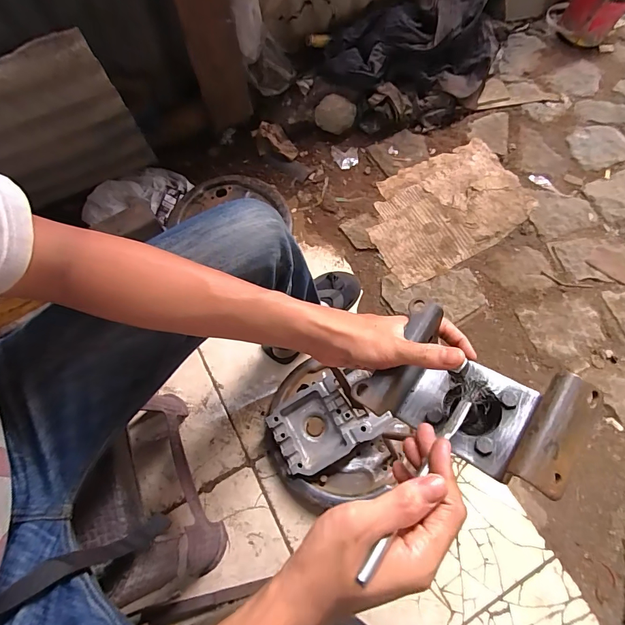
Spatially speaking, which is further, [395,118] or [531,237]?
[395,118]

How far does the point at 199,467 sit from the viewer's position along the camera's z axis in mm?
768

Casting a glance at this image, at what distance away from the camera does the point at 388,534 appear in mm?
231

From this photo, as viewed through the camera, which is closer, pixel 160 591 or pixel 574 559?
pixel 160 591

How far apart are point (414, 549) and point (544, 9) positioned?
1.701 m

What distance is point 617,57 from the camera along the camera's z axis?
1.160 metres

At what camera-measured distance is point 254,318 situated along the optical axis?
336 millimetres

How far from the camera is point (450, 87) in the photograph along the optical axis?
99.6cm

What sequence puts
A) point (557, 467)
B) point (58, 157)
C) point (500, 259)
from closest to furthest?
point (557, 467) → point (58, 157) → point (500, 259)

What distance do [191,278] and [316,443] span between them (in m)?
0.490

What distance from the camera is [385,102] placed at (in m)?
0.999

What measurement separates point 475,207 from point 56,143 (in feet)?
3.050

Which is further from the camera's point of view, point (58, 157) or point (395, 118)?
point (395, 118)

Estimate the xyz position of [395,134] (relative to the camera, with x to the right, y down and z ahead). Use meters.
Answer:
(0.232, -0.495, 1.057)

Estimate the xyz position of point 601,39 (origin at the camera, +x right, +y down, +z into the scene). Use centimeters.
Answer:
(88.2, -83.2, 113.8)

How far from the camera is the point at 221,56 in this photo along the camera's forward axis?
889 millimetres

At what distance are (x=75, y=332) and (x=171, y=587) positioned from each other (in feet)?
1.542

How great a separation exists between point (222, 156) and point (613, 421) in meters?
1.094

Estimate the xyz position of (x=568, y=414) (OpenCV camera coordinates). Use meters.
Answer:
(0.170, 0.067, 0.254)

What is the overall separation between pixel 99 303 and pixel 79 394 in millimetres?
112

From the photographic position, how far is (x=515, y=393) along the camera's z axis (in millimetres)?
324

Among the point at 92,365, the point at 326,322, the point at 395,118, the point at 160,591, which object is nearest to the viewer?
the point at 326,322

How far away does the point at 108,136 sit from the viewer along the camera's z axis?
835 mm
